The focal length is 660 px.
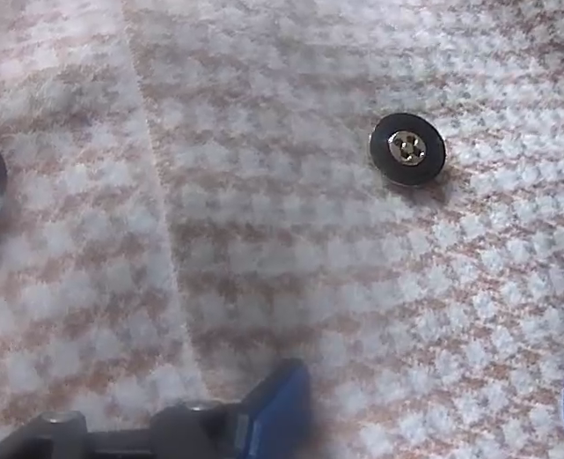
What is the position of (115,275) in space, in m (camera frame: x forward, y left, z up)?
(0.163, 0.043, -0.011)

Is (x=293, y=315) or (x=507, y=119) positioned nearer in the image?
(x=293, y=315)

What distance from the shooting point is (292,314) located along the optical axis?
0.597 feet

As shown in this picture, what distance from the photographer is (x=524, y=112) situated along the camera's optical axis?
27.0 cm

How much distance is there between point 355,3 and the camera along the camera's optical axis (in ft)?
0.881

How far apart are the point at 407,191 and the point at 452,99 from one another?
5.7 centimetres

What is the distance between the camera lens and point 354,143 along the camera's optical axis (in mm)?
230

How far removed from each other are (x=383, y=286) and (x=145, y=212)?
7.6 centimetres

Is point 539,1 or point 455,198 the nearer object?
point 455,198

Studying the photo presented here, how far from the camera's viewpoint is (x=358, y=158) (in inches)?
8.96

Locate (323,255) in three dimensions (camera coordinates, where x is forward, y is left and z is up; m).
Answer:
(0.199, -0.012, -0.008)

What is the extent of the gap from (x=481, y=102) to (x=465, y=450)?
0.148 meters

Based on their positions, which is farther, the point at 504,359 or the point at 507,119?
the point at 507,119

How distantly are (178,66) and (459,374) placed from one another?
0.134m

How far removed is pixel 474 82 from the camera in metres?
0.269

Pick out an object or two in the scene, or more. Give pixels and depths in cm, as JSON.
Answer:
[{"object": "pink-and-white checked coat", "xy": [344, 43], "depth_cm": 25.3}]

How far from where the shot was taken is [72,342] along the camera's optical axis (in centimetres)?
15.0

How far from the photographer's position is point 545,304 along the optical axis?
0.718 feet
